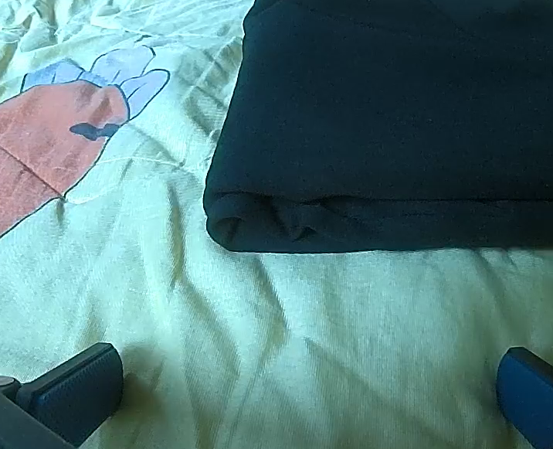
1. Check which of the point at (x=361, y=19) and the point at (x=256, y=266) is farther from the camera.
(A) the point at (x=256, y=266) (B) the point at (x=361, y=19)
(B) the point at (x=361, y=19)
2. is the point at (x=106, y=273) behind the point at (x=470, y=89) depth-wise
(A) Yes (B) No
(B) No
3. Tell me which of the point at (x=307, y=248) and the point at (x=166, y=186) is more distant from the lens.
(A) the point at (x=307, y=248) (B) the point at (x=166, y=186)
(B) the point at (x=166, y=186)
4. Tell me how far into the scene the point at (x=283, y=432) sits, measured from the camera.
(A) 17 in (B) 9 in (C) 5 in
(C) 5 in
